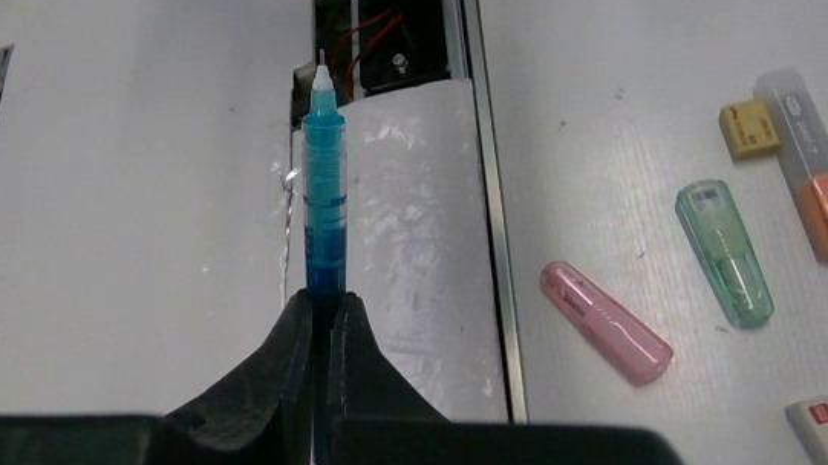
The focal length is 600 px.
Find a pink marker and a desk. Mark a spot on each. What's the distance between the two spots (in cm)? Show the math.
Pink marker: at (608, 323), depth ≈ 34.0 cm
Desk: at (612, 23), depth ≈ 41.9 cm
Gap in the image plane ≈ 20.2 cm
Depth gap = 41.9 - 34.0 = 7.9 cm
Straight-line distance = √(gap in the image plane² + depth gap²) = √(20.2² + 7.9²) = 21.7 cm
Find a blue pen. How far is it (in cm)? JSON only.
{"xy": [323, 181], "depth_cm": 13.1}
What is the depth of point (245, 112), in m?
0.521
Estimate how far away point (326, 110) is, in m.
0.127
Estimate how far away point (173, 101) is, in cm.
55.7
